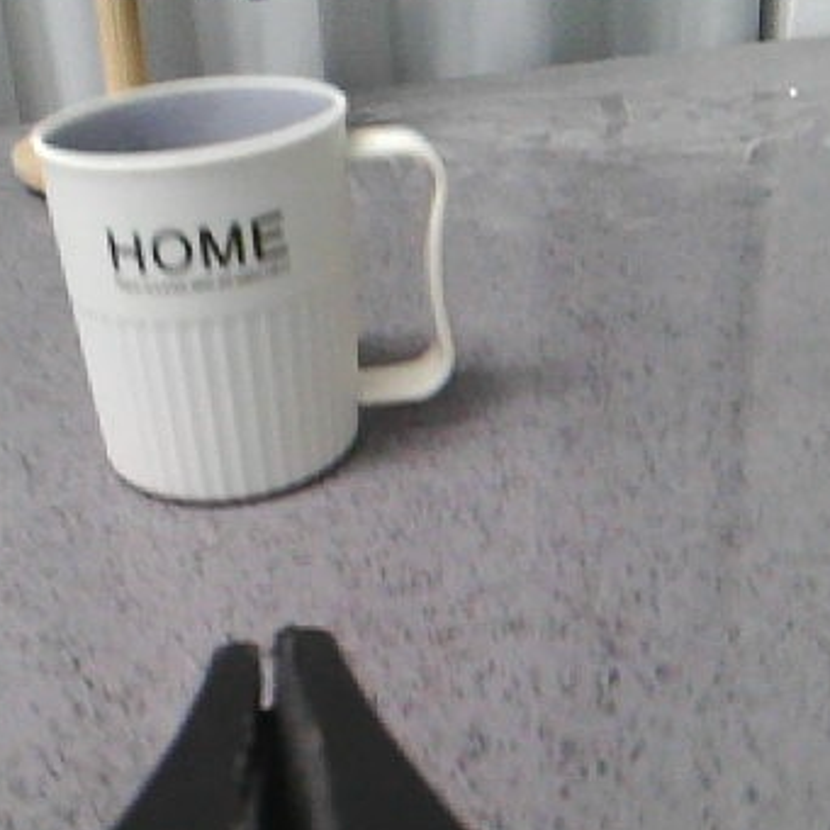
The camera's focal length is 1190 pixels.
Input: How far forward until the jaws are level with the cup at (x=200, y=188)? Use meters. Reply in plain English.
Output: The fingertips would come level with the cup at (x=200, y=188) after a forward move of 0.175m.
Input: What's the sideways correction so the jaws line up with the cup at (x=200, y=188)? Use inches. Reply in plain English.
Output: The side-to-side move that centers the gripper on the cup at (x=200, y=188) is 0.7in to the left.
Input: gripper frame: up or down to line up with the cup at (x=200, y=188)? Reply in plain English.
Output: To aim directly at the cup at (x=200, y=188), the end effector must shift, in its own frame, up.
